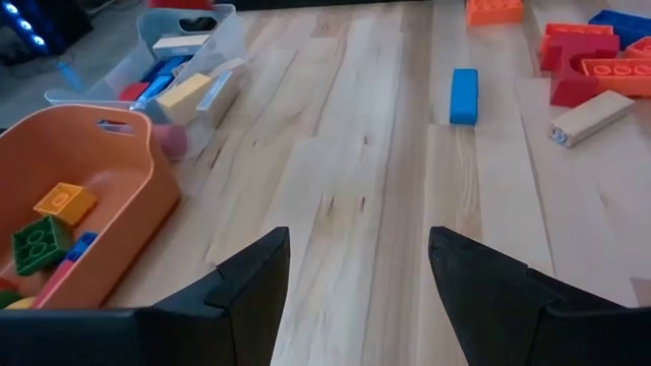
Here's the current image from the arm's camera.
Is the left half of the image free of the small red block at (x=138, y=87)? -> no
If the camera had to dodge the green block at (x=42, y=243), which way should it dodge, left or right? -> right
